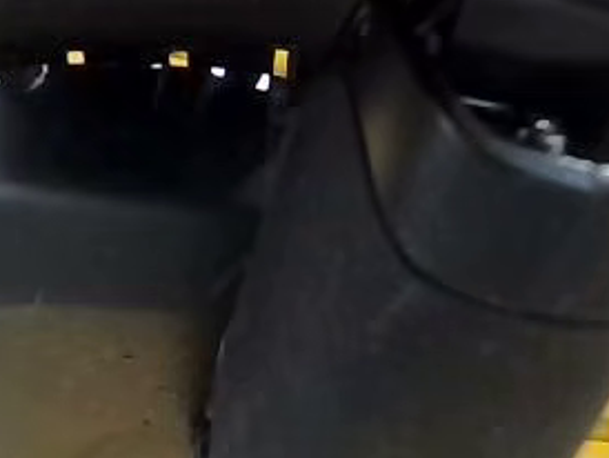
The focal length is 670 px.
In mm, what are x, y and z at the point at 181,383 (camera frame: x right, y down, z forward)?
(-17, 21, 92)

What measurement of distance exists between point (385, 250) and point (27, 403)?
0.187 ft

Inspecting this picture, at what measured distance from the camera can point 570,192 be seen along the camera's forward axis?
2.48 inches

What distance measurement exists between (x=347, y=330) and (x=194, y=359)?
0.025m

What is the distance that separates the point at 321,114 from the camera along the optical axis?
0.234 feet

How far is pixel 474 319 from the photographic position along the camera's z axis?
71mm

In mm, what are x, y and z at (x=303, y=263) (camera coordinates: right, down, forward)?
(-1, 4, 76)

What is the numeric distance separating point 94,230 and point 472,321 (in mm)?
43

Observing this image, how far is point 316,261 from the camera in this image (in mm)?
74

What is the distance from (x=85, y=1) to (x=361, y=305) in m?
0.042

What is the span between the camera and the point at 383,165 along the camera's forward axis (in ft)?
0.218

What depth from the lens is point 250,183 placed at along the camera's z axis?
0.083m

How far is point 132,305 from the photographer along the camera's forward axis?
83mm

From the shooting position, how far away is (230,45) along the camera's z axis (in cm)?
7.1

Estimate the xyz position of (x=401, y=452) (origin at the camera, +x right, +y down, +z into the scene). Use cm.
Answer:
(1.0, 2.5, 8.1)

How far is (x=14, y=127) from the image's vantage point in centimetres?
8.1

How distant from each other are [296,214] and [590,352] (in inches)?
1.24
